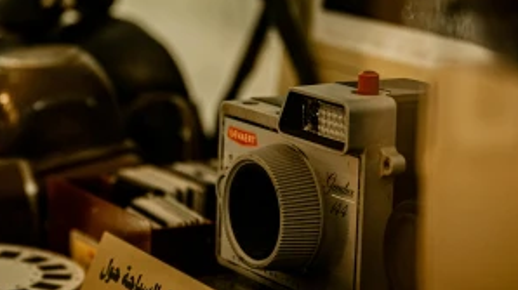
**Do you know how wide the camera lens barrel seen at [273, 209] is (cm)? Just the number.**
5.4

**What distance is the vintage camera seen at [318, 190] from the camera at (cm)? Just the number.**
82.1

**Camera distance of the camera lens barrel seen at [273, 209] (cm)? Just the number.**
83.3

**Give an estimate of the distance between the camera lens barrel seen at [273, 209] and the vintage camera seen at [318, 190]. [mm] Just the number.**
25

